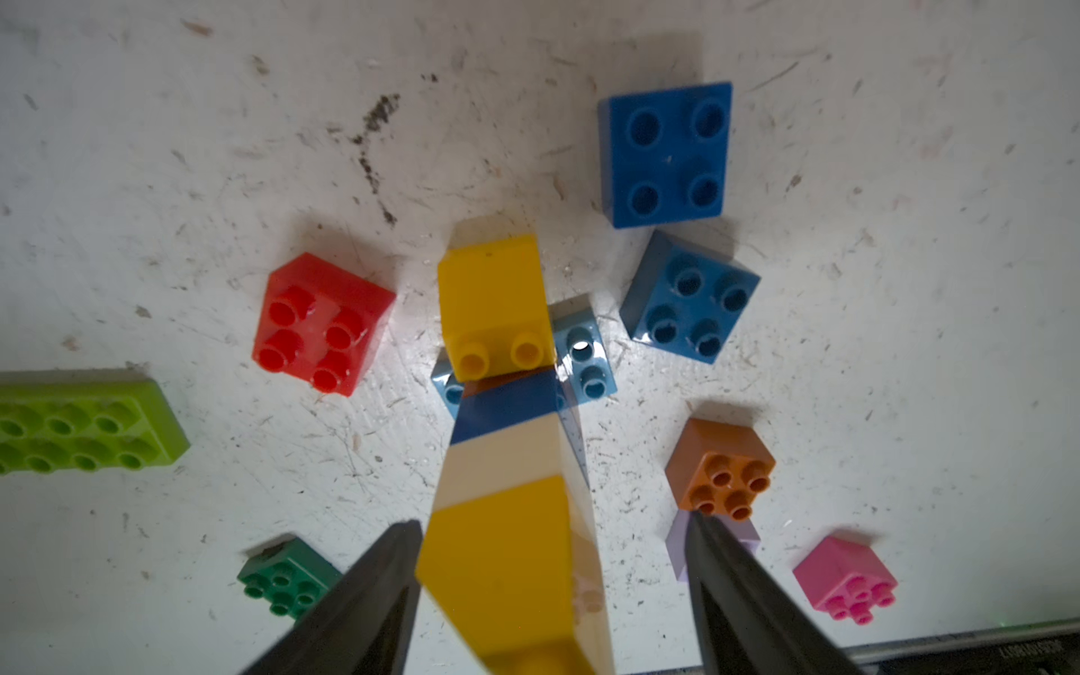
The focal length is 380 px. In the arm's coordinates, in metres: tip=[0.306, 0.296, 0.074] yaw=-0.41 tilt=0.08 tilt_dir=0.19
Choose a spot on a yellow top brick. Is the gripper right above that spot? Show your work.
Yellow top brick: at (502, 561)
Spot straight below the gripper: (540, 390)
Offset right in the picture ≈ -0.011 m
Offset up in the picture ≈ 0.020 m (measured parallel to the ground, though from here the point appears below the landing spot)
Picture right, in the arm's axes = (cos(yaw), sin(yaw)) = (cos(-0.41), sin(-0.41)) = (0.917, -0.399)
Picture up, in the arm's axes = (-sin(yaw), cos(yaw)) = (0.399, 0.917)
Move = offset right × picture right + offset up × picture up = -0.011 × (0.917, -0.399) + 0.020 × (0.399, 0.917) = (-0.002, 0.023) m
Target = tip + move = (0.306, 0.296) + (-0.002, 0.023) = (0.304, 0.319) m
Length of the move = √((-0.002)² + 0.023²) = 0.023 m
Lined up (within 0.02 m)? 0.023 ≥ 0.02, so no
